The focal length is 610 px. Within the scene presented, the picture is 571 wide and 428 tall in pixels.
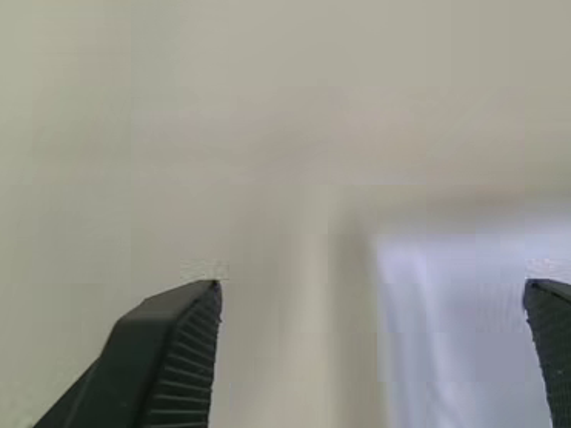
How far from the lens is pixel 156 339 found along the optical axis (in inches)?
2.84

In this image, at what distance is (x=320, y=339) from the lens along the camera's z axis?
199 mm

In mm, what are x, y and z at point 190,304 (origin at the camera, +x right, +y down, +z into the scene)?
(-13, 12, 84)

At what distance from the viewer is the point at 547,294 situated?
3.63 inches

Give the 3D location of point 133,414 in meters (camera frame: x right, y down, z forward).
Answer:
(-0.016, 0.021, 0.062)

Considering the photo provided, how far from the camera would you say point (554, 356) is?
89mm

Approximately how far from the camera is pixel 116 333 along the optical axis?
7.5 cm

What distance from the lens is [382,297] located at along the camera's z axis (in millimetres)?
203

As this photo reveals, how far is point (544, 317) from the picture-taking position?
0.308ft

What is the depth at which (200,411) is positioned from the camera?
8.2 cm

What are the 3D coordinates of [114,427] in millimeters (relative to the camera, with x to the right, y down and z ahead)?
(-17, 21, 61)

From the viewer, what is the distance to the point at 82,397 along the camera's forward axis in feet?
0.21
